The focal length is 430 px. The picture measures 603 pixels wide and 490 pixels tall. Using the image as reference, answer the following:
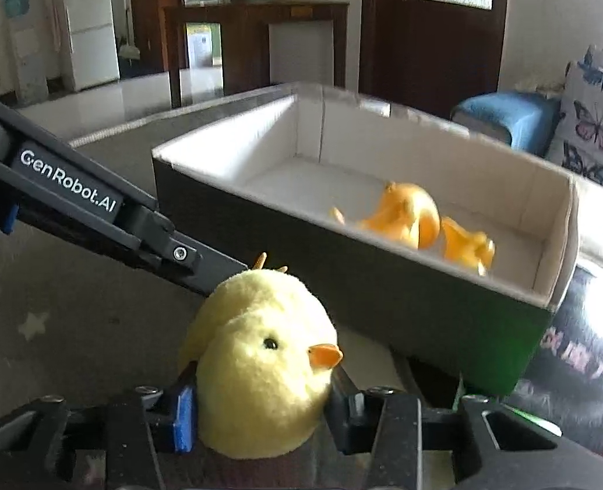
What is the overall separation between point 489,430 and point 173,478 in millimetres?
145

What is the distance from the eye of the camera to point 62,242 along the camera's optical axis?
31.4cm

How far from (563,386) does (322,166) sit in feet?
0.951

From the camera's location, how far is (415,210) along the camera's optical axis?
0.883ft

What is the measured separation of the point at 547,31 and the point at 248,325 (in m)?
1.988

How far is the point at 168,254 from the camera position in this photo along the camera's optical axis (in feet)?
0.488

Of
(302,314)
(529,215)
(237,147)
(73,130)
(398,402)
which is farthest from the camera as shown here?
(73,130)

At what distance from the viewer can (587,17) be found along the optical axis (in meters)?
1.321

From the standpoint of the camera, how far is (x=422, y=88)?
88.91 inches

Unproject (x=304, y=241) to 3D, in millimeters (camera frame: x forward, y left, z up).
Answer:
(230, -2, 2)

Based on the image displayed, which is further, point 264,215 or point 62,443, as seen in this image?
point 264,215

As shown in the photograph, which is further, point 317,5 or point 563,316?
point 317,5

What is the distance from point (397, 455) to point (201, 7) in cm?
247.3

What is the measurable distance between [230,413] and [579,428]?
20.0 cm

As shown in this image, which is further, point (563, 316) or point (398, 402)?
point (563, 316)

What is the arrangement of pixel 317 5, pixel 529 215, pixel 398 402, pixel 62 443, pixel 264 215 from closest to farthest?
pixel 62 443 < pixel 398 402 < pixel 264 215 < pixel 529 215 < pixel 317 5

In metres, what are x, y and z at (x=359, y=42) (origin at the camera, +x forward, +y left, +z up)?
(2.290, -0.348, 1.155)

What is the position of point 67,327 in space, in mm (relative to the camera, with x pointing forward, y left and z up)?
(238, 144, -50)

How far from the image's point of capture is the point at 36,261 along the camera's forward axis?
0.957ft

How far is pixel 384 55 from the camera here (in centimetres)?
232.8

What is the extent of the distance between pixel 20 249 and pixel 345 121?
1.014 feet

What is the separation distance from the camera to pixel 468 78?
2033mm

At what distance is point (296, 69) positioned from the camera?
106.74 inches
